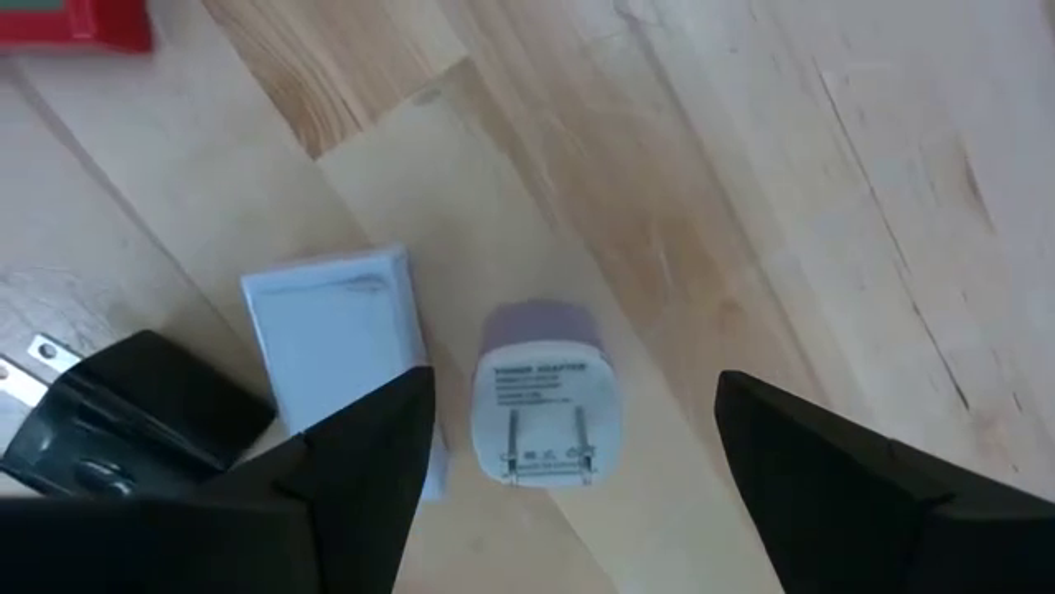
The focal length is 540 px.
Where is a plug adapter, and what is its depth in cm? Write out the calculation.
Position in the image: (543, 414)
Endpoints: (472, 393), (620, 393)
Span in the image = 620 − 472 = 148 px
Physical span ≈ 2.9 cm
Distance = focal length × physical span ÷ span in the image = 540 × 2.9 ÷ 148 = 10.6 cm
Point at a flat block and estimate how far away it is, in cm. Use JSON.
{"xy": [342, 339], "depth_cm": 12.1}
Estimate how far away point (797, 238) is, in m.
0.131
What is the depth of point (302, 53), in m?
0.119
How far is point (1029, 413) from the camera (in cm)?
14.4
